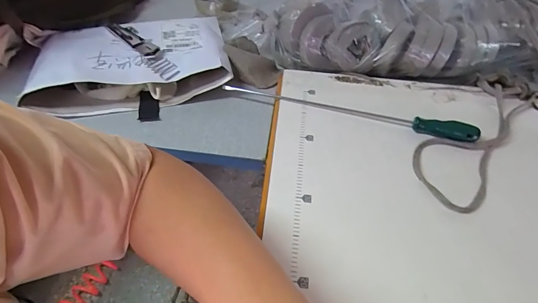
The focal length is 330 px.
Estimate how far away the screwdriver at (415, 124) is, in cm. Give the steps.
Edges: (223, 86), (480, 138)
Real size parallel to the image plane ~ 39.3 cm
Size in the image = sqrt((480 - 223)**2 + (138 - 86)**2) = 262 px
Distance from the camera = focal length * real size / size in the image = 330 * 39.3 / 262 = 49.5 cm
